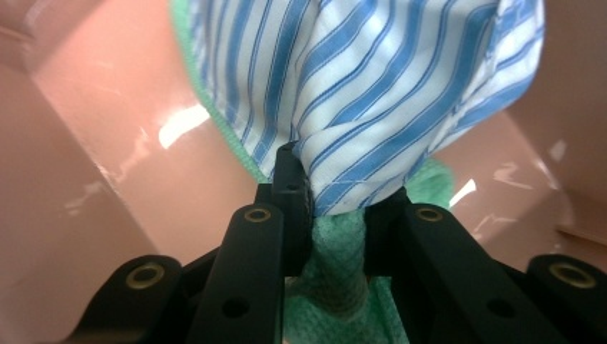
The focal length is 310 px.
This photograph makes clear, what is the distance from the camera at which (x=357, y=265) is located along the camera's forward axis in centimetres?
8.2

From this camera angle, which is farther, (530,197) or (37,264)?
(530,197)

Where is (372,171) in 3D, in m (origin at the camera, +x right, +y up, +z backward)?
(0.018, 0.000, -0.079)

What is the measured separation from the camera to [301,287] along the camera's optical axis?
8.7 centimetres

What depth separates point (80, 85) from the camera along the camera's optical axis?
16.5cm

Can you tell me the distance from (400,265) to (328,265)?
1.8 centimetres

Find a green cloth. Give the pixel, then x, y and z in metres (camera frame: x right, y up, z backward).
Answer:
(337, 273), at (0.009, -0.026, -0.081)

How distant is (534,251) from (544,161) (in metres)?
0.045

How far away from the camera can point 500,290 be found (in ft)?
0.178

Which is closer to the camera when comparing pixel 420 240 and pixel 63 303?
pixel 420 240

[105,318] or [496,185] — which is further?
[496,185]

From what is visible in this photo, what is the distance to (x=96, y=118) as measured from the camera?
166 mm

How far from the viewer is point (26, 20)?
162 millimetres

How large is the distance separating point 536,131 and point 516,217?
0.042m

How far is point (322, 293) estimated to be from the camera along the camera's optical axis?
0.085 metres

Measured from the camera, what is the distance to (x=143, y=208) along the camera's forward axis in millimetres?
168

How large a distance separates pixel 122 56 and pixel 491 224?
20.8 cm

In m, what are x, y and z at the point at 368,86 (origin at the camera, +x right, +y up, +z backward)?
(0.017, 0.022, -0.079)
